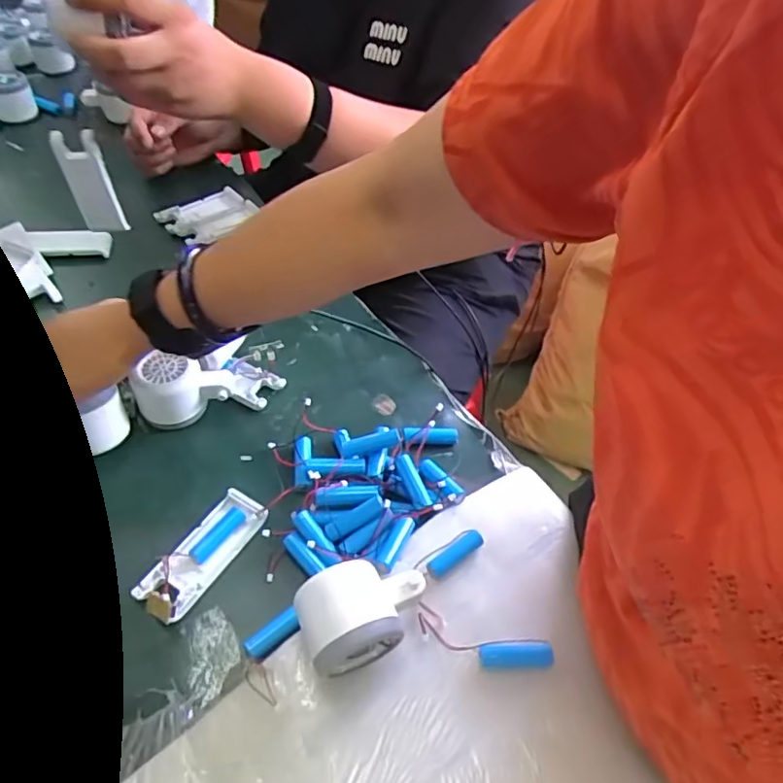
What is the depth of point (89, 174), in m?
0.570
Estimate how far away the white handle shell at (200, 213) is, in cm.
71.0
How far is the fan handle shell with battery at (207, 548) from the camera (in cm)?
43.8
